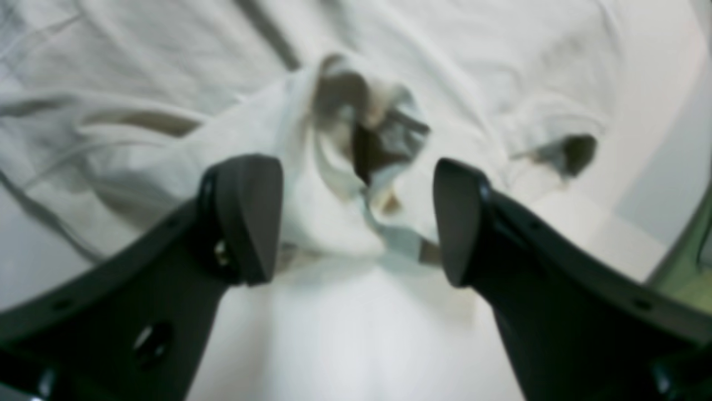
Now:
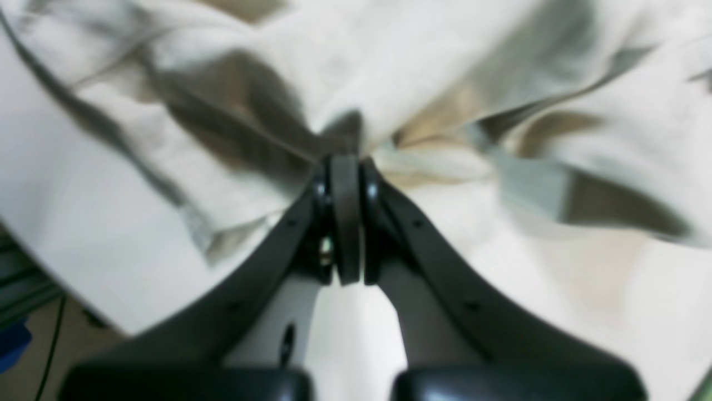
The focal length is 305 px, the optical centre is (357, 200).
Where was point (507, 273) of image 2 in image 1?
[378, 303]
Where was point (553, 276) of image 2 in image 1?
[414, 303]
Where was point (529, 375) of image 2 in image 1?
on the gripper
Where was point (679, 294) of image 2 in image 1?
hidden
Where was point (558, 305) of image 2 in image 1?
[418, 323]
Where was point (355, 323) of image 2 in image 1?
[259, 351]
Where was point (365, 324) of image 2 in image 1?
[267, 351]
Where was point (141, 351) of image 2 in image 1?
on the gripper
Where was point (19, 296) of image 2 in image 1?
out of view
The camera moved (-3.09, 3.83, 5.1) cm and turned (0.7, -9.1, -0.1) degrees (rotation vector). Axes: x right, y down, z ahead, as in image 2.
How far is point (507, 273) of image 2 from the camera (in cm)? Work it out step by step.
Match in image 1: (378, 303)
Lens distortion: small
Without the rotation = (378, 303) rotated by (-0.7, 9.1, 0.1) degrees = (428, 310)
Disparity in x = 428 - 507 = -79 px
Pixels from centre = 428 - 357 = 71 px
Depth = (focal length * move right - pixels from centre * move ahead) / disparity = (305 * (-3.09) - 71 * 5.1) / (-79) = (-942.45 - 362.1) / (-79) = -1304.55 / (-79) = 16.5 cm
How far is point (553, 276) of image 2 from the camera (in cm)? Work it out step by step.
Match in image 1: (414, 303)
Lens distortion: small
Without the rotation = (414, 303) rotated by (-0.7, 9.1, 0.1) degrees = (466, 312)
Disparity in x = 466 - 553 = -87 px
Pixels from centre = 466 - 357 = 109 px
Depth = (focal length * move right - pixels from centre * move ahead) / disparity = (305 * (-3.09) - 109 * 5.1) / (-87) = (-942.45 - 555.9) / (-87) = -1498.35 / (-87) = 17.2 cm
